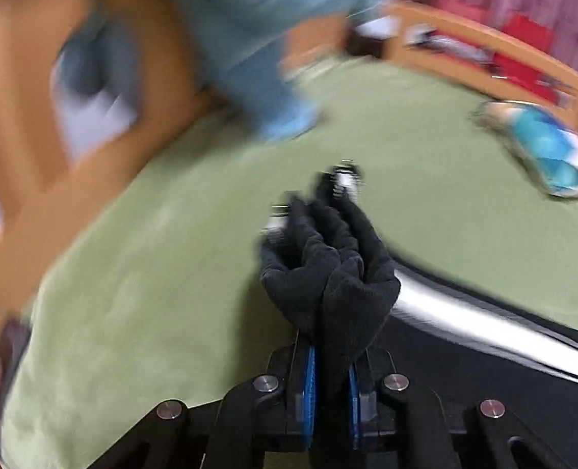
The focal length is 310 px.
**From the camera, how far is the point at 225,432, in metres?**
0.059 m.

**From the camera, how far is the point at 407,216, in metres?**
0.365 m.

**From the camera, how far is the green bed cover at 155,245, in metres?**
0.301 m.

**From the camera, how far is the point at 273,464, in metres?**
0.166 m.

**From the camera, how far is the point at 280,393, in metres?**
0.075 m.

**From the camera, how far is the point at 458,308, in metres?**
0.237 m.

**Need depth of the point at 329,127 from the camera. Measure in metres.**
0.532 m.

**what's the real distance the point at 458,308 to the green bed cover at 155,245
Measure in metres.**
0.296 m.

